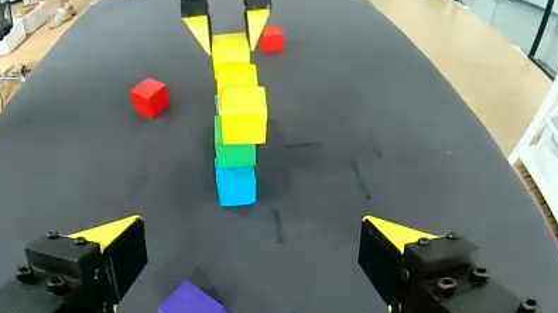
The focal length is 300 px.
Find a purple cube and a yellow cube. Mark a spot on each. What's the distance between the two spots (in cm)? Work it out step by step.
Purple cube: at (190, 309), depth ~ 14.8 cm
Yellow cube: at (243, 105), depth ~ 20.1 cm
Difference across the image ~ 12.7 cm
Depth difference = 20.1 - 14.8 = 5.3 cm
Distance = sqrt(difference across the image**2 + depth difference**2) = sqrt(12.7**2 + 5.3**2) = 13.8 cm
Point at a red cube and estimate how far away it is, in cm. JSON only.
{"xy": [149, 95], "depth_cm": 30.5}
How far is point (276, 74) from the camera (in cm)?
39.2
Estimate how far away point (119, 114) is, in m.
0.324
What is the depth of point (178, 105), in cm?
34.0
